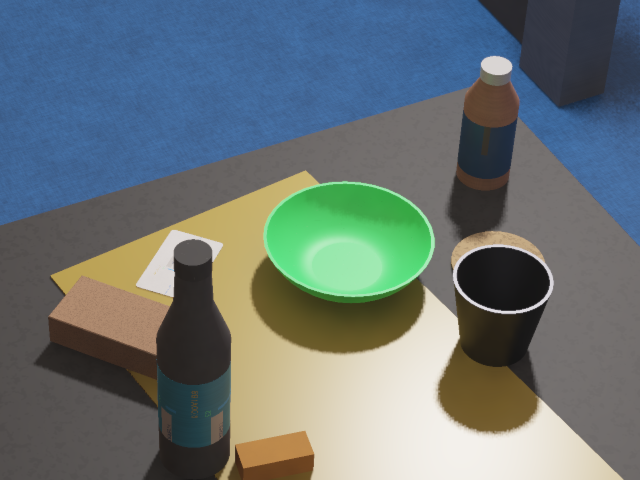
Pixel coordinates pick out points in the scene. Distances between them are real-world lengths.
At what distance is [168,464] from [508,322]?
31.9cm

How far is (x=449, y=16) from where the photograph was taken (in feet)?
10.45

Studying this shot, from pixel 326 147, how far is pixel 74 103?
3.836 feet

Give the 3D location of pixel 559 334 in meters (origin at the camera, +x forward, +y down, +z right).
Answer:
(1.685, 0.087, 0.220)

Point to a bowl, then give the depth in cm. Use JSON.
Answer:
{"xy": [348, 241], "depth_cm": 175.9}

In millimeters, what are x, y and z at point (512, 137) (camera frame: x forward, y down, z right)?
(1802, -101, 189)

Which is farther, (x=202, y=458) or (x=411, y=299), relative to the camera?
(x=411, y=299)

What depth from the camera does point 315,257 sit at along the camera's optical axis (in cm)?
174.0

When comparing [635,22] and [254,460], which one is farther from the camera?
[635,22]

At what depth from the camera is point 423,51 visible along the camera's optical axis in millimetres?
3105

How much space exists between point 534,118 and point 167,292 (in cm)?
139.3

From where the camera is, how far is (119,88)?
3.00 meters

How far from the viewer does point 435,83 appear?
3.04m

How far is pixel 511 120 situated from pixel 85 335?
1.540 feet

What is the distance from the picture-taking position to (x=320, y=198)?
1764 mm

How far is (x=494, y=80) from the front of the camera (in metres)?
1.75

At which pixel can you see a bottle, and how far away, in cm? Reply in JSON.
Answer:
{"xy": [488, 127], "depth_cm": 177.8}

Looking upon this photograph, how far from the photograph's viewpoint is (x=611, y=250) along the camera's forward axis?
1.77 meters

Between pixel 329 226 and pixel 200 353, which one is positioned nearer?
pixel 200 353
